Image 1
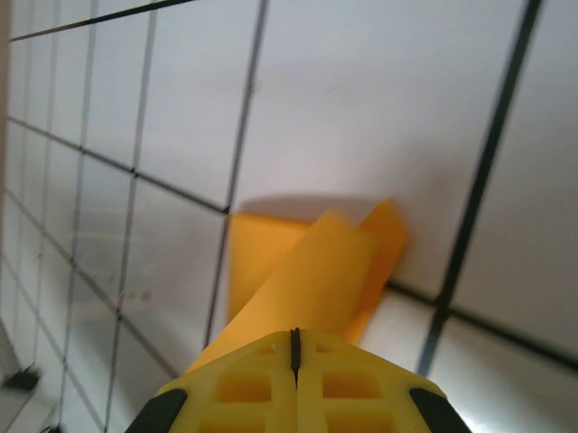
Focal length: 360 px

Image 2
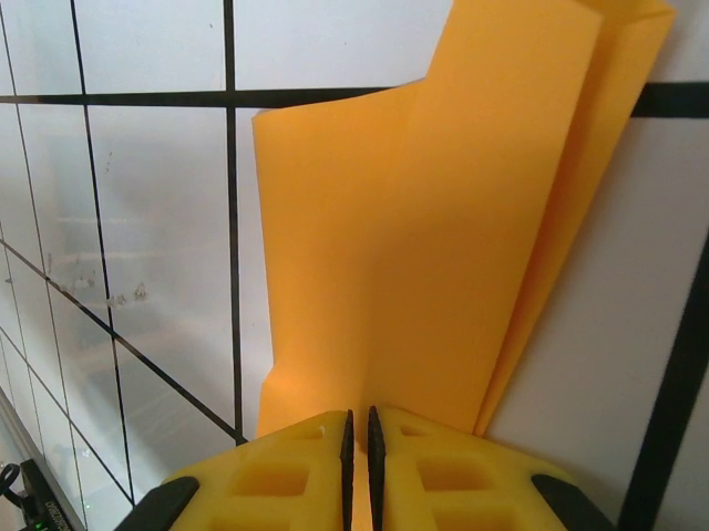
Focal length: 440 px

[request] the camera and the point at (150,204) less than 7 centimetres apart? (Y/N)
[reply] N
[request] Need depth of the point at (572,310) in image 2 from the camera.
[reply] About 6 centimetres from the camera.
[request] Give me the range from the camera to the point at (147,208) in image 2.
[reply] Looks like 15 centimetres.
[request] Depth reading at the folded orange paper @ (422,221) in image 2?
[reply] I'd estimate 7 centimetres.
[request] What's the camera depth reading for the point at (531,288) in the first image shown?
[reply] I'd say 9 centimetres.
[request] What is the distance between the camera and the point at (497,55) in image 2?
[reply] The point at (497,55) in image 2 sits about 6 centimetres away.
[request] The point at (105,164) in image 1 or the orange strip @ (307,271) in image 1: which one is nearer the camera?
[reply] Should be the orange strip @ (307,271) in image 1.
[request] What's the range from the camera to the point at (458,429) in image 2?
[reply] 8 centimetres from the camera.
